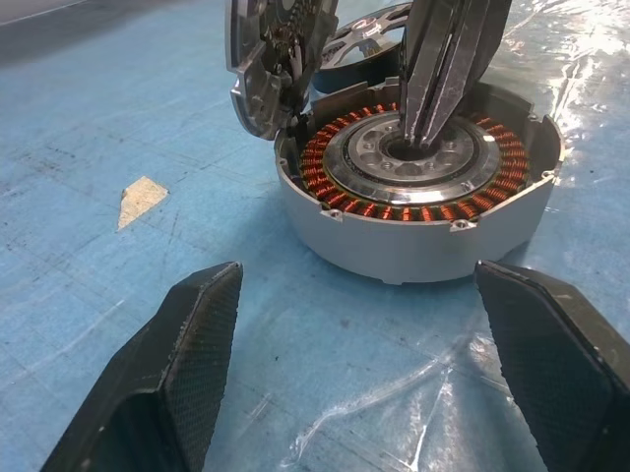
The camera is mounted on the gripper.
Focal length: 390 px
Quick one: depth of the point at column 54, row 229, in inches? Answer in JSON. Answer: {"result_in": 6.7}
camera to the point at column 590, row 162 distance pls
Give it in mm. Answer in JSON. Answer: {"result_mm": 167}
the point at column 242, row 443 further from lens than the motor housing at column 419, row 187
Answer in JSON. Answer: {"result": false}
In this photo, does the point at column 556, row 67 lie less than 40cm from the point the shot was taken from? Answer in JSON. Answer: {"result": true}
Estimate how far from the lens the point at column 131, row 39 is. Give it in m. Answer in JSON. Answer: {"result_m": 0.384}
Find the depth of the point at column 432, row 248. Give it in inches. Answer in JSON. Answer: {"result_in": 4.3}
